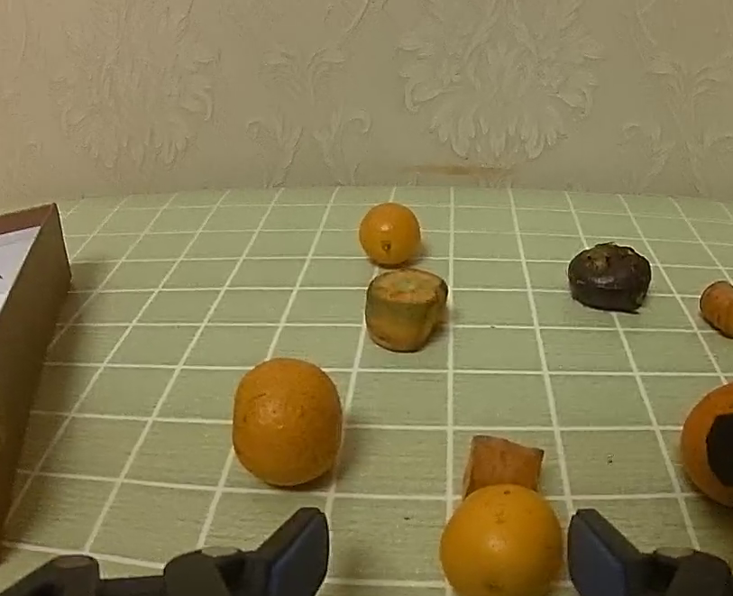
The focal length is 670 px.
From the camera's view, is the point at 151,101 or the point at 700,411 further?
the point at 151,101

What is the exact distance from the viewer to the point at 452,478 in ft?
0.690

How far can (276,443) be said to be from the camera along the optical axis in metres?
0.194

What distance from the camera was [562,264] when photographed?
34.4 cm

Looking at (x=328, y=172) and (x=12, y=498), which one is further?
(x=328, y=172)

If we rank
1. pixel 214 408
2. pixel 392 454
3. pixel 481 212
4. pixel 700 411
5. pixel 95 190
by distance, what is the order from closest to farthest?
pixel 700 411 < pixel 392 454 < pixel 214 408 < pixel 481 212 < pixel 95 190

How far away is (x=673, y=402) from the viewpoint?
236 millimetres

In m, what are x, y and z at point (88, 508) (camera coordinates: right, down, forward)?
(-0.095, 0.068, 0.204)

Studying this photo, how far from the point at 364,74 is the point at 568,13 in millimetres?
142

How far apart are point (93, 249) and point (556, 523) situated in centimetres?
33.1

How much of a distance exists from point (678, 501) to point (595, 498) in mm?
28

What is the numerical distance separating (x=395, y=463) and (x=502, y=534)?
0.224ft

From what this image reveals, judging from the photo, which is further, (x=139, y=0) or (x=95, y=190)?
(x=95, y=190)

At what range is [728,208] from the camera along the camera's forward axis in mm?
415

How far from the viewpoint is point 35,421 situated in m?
0.247

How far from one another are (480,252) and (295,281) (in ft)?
0.328

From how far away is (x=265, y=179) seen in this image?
0.482 m

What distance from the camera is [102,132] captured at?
47.6 centimetres

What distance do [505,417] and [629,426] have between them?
0.046 metres

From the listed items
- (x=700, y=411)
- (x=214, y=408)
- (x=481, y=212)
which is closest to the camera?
(x=700, y=411)

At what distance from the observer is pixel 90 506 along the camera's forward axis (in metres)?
0.205

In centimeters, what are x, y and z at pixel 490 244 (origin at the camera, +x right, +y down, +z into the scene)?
(6.7, -3.0, 36.5)

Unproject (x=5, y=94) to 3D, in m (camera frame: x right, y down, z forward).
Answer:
(-0.291, -0.166, 0.465)
